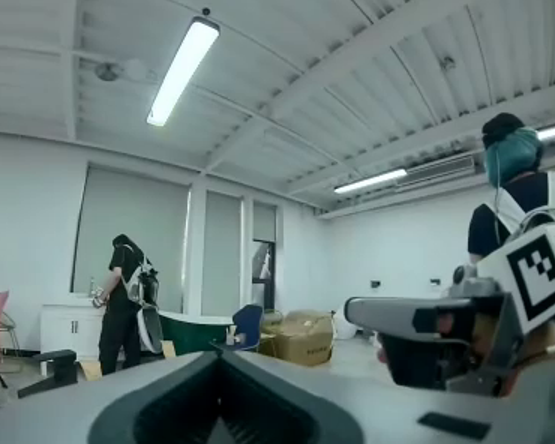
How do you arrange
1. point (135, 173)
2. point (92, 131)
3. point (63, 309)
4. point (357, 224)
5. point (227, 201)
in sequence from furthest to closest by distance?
1. point (357, 224)
2. point (227, 201)
3. point (135, 173)
4. point (92, 131)
5. point (63, 309)

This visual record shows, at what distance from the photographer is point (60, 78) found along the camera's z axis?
1344mm

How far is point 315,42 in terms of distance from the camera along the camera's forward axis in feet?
5.415

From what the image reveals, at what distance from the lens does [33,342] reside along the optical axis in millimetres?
1382

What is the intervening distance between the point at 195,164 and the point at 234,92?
4.599 feet

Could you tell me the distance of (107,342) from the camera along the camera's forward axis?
1448mm

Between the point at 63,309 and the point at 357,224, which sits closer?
the point at 63,309

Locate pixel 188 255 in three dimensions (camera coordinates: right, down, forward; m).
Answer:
(-1.291, 0.497, 3.100)

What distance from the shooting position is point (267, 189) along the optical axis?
4079 mm

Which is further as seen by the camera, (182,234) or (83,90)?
(182,234)

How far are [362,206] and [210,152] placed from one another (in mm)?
3158

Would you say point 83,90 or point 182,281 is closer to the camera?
point 83,90

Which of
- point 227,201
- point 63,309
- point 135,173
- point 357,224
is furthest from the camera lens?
point 357,224

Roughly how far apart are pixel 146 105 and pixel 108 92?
0.431m

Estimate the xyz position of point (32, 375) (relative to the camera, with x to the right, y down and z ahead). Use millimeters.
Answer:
(-2164, 1457, 1015)

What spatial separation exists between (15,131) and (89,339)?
106.15 inches

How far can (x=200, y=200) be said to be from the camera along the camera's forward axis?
11.049ft

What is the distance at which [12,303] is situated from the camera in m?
1.314

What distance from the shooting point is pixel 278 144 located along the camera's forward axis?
10.203 feet

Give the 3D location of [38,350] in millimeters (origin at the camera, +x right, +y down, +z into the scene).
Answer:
(-2609, 1481, 1395)

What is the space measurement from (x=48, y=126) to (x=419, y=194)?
18.717 ft

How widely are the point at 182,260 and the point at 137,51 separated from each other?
8.762 feet

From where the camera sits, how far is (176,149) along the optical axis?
9.770ft
